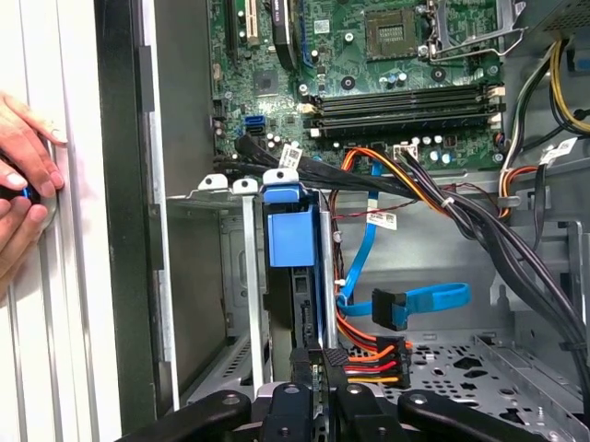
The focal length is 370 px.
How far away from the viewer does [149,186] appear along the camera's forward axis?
6.89 inches

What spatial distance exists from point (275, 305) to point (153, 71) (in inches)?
5.09

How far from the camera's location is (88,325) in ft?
1.200

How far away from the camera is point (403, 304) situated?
5.97 inches

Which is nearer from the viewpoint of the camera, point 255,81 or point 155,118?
point 155,118

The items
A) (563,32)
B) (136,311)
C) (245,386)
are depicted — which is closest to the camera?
(136,311)

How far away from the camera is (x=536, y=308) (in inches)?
7.82

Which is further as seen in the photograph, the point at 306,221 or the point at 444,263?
the point at 444,263

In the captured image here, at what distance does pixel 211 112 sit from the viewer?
0.317m

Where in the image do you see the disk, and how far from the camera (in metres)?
[289,230], 0.179 metres

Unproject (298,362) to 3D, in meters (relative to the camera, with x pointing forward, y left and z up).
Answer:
(0.148, -0.002, -0.056)

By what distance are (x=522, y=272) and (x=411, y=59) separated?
199 millimetres

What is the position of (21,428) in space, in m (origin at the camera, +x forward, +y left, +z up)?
(0.375, 0.280, -0.211)

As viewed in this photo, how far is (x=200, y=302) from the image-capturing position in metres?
0.265

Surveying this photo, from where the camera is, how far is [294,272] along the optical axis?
184 millimetres

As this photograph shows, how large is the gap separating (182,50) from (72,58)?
183mm

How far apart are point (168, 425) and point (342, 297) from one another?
16.8 cm

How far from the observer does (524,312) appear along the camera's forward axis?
0.951 ft
